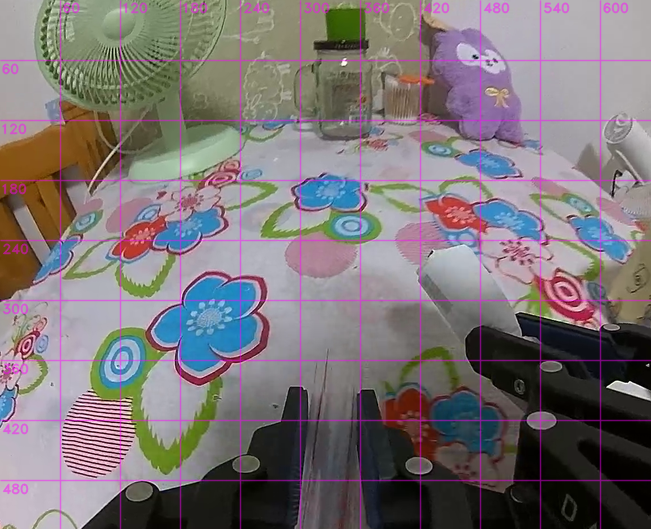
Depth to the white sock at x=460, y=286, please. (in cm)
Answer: 13.9cm
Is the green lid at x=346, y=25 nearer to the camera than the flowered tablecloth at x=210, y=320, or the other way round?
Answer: the flowered tablecloth
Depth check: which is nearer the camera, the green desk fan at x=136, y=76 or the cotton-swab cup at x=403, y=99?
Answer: the green desk fan
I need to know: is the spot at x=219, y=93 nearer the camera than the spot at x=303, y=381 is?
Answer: no
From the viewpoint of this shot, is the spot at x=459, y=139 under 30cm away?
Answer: no
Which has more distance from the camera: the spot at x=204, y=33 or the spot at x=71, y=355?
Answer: the spot at x=204, y=33
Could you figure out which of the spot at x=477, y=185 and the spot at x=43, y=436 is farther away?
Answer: the spot at x=477, y=185
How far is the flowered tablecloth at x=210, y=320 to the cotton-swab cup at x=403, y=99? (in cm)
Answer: 44.5cm
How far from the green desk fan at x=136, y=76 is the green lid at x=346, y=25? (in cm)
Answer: 25.3cm
